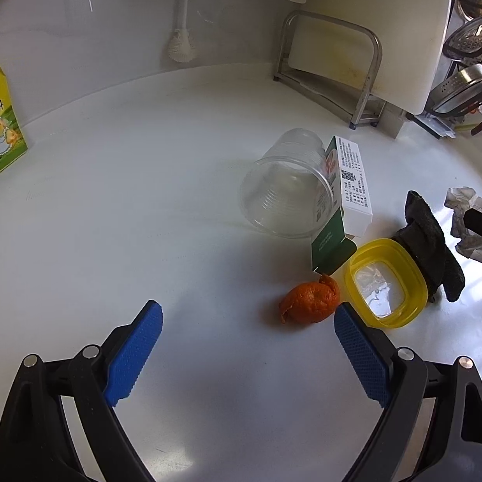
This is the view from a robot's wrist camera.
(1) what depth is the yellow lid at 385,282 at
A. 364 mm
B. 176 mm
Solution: B. 176 mm
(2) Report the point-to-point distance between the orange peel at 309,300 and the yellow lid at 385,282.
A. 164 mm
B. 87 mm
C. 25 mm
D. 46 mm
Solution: B. 87 mm
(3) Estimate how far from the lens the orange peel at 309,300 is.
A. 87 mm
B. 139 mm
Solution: B. 139 mm
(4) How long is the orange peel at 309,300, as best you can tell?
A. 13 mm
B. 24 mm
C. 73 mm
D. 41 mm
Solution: D. 41 mm
